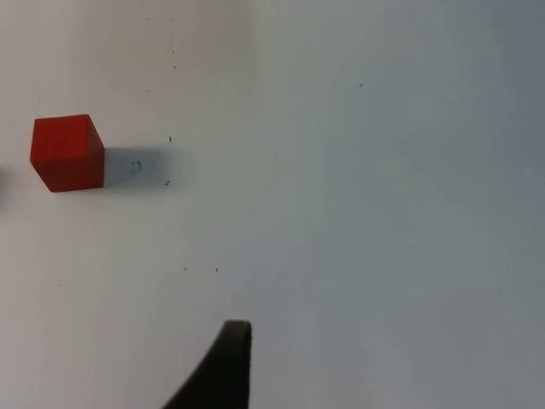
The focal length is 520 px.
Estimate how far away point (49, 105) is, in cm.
55.7
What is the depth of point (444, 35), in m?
0.607
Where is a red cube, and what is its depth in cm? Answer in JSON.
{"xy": [66, 151], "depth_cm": 46.2}
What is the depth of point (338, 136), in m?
0.533
